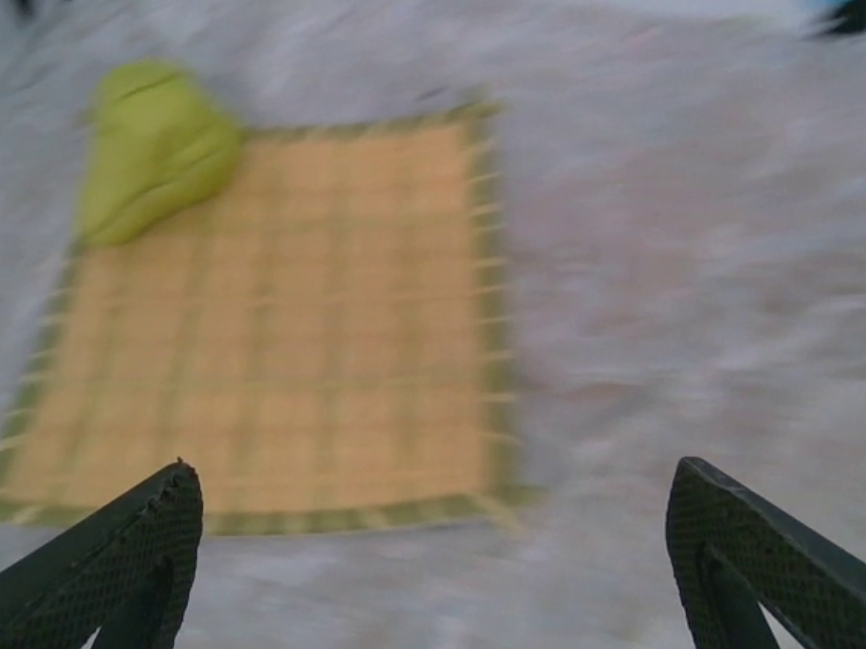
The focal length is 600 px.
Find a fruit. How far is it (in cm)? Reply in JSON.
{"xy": [155, 147], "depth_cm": 26.1}
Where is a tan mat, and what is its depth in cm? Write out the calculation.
Position in the image: (271, 330)
Edges: (42, 342), (499, 310)
Size in the image = √((499 − 42)² + (342 − 310)²) = 458 px
Actual size ≈ 20.9 cm
Distance from the camera = focal length × actual size ÷ size in the image = 600 × 20.9 ÷ 458 = 27.4 cm
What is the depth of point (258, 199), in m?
0.31
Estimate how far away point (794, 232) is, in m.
0.31
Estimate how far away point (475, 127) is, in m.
0.31
